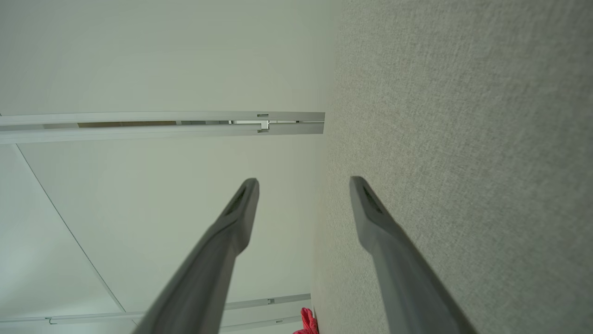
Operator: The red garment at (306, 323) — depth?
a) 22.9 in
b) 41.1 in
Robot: a
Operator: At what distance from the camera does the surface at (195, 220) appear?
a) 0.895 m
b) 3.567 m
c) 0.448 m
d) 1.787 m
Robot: a
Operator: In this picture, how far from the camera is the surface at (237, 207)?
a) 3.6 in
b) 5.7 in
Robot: a
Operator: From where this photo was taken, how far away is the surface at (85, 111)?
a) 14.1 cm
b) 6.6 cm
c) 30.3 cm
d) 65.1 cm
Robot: d
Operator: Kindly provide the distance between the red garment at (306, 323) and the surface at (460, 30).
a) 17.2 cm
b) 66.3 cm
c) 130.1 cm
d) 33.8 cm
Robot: b
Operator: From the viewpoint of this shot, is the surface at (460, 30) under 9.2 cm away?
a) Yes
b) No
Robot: b
